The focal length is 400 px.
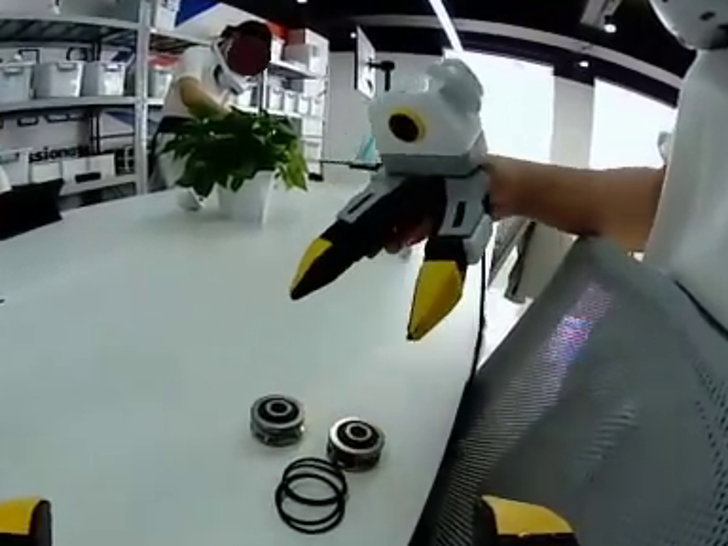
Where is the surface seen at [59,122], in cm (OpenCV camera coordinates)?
(-210.0, -119.9, 214.6)

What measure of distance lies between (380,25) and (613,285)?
5.878m

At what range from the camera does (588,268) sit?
0.323 m

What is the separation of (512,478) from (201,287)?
0.471m

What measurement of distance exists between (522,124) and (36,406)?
592.0cm

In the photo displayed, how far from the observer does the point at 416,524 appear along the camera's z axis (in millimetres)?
225

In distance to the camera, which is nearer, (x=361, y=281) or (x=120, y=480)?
(x=120, y=480)

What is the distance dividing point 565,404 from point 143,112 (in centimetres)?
280.0

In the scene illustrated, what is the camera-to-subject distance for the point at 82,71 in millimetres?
1808

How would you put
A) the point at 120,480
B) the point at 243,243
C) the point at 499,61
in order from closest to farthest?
1. the point at 120,480
2. the point at 243,243
3. the point at 499,61

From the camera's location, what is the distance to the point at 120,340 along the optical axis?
371mm

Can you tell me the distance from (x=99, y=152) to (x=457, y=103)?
309.2 centimetres

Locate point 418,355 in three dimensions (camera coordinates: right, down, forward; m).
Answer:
(0.062, 0.091, 0.443)

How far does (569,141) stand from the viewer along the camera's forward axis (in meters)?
4.941

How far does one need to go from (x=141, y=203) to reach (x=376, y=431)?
3.701ft

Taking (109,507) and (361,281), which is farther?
(361,281)

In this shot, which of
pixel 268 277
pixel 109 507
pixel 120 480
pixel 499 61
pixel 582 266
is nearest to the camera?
pixel 109 507

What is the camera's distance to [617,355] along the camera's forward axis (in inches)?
8.47

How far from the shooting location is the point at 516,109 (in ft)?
16.635

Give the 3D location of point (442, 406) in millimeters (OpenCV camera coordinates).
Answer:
(76, 120, 353)

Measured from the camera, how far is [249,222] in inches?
37.04

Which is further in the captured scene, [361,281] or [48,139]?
[48,139]

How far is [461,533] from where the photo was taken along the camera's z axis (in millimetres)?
226
